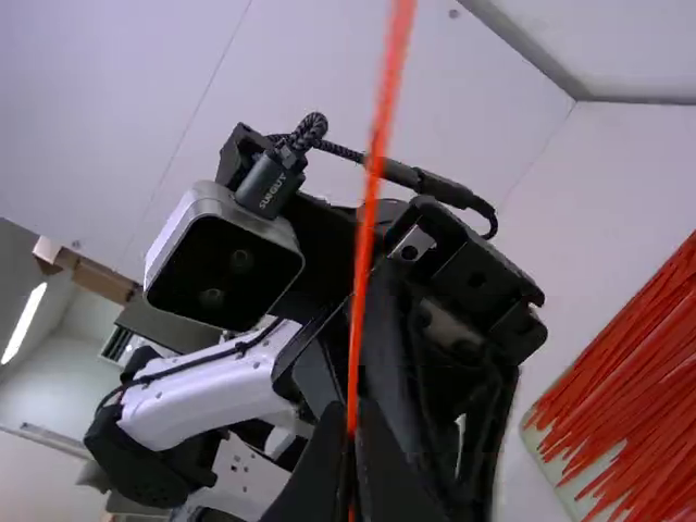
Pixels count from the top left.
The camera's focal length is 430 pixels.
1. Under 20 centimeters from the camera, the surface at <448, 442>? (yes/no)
yes
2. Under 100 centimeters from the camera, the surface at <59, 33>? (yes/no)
yes
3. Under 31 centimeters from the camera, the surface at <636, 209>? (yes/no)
no
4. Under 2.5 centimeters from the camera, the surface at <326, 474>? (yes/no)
no
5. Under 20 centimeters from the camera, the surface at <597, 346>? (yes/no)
no
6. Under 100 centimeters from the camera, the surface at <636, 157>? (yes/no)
yes
